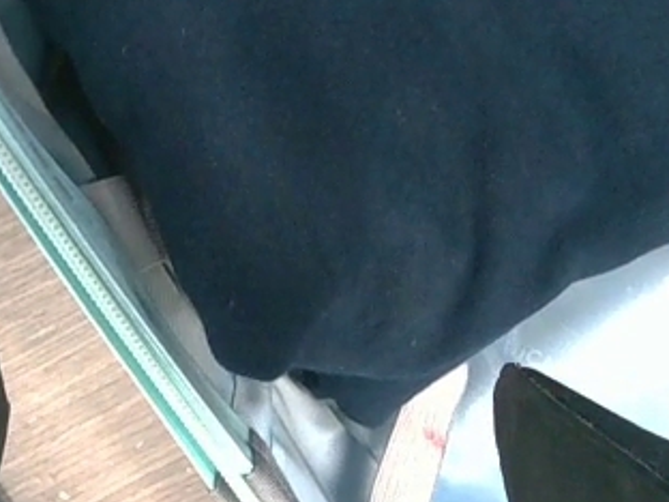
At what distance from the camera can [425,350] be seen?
22.2cm

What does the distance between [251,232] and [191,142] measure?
0.88 inches

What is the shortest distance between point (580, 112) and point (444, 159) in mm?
39

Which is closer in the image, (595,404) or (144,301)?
(595,404)

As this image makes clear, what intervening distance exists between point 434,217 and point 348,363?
1.64 inches

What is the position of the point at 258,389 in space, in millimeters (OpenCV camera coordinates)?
(-21, 38, 226)

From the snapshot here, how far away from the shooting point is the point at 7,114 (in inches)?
6.38

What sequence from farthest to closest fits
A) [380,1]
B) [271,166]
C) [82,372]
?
[82,372] → [380,1] → [271,166]

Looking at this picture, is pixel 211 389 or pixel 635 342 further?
pixel 635 342

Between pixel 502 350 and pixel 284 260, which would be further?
pixel 502 350

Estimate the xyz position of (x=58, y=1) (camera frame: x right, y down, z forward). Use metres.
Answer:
(-0.057, -0.052, 0.171)

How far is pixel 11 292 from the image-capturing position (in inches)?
11.29

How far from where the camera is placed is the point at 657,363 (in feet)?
1.09

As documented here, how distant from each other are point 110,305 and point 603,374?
217 mm

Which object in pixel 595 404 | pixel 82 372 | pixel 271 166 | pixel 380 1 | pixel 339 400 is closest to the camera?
pixel 595 404

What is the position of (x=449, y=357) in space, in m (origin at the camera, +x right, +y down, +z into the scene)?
(0.030, 0.028, 0.227)

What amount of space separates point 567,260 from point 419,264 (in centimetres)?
4.3

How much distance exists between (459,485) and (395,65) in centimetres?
18.9

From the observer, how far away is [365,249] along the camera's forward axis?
0.640 feet

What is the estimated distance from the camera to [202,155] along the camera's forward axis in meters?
0.17

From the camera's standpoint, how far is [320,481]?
25.5 centimetres

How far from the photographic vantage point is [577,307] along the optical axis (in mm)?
316

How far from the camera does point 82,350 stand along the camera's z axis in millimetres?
299
